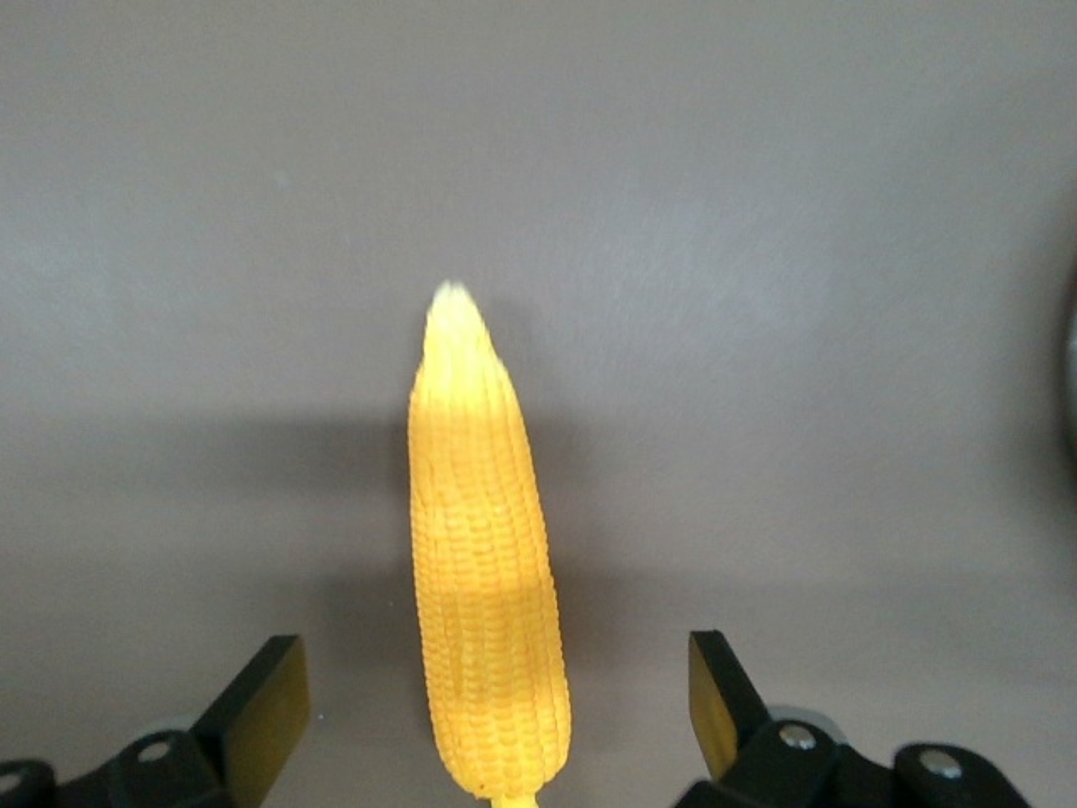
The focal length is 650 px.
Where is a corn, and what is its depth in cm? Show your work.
Position in the image: (483, 581)
Edges: (413, 555), (546, 538)
Size in pixels = sqrt((546 - 413)^2 + (555 - 538)^2) = 134 px
Real size ≈ 4.5 cm
Distance = focal length * real size / size in pixels = 650 * 4.5 / 134 = 21.8 cm
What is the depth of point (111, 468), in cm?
25.2
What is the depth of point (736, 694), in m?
0.119
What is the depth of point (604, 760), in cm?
25.6
